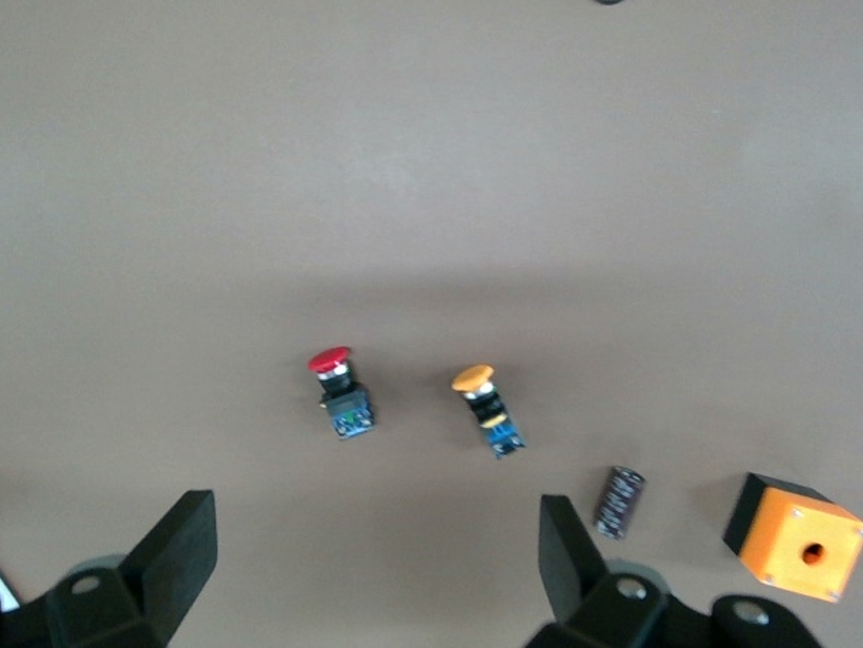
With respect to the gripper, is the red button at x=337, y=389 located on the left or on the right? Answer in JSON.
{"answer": "left"}
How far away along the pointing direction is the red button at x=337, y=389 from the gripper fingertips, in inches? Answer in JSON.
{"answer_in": 12.9}
